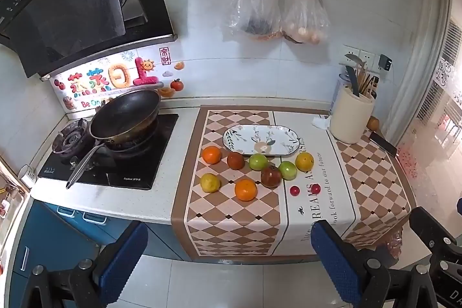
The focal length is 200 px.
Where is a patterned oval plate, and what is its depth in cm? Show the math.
Pixel: (261, 140)
Edge pixels: (222, 138), (300, 141)
Span in the image = √((300 - 222)² + (141 - 138)²) = 78 px
Physical span ≈ 28.8 cm
Depth = focal length · physical span / span in the image = 200 · 28.8 / 78 = 73.8 cm
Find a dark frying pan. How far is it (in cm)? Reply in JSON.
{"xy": [125, 116], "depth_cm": 75.5}
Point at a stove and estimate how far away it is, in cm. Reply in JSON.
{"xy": [110, 154], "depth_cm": 71.4}
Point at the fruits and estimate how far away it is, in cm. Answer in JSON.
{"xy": [258, 161], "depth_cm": 61.3}
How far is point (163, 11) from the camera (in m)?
0.478
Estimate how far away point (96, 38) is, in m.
0.450
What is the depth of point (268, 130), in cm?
75.5
